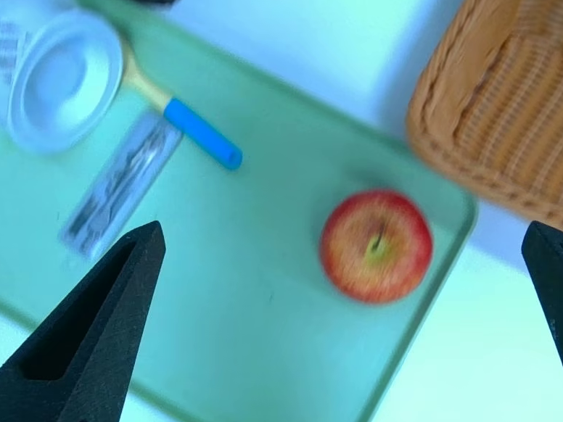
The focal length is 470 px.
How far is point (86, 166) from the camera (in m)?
0.378
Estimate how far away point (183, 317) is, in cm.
36.2
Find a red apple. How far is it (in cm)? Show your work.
Pixel: (376, 241)
Opposite edges: (320, 246), (432, 246)
Apparent size = 432 - 320 = 112 px
True size: about 7.1 cm
Distance = focal length * true size / apparent size = 470 * 7.1 / 112 = 29.8 cm
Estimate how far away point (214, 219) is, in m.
0.370
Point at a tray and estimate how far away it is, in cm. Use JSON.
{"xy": [270, 360], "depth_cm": 35.6}
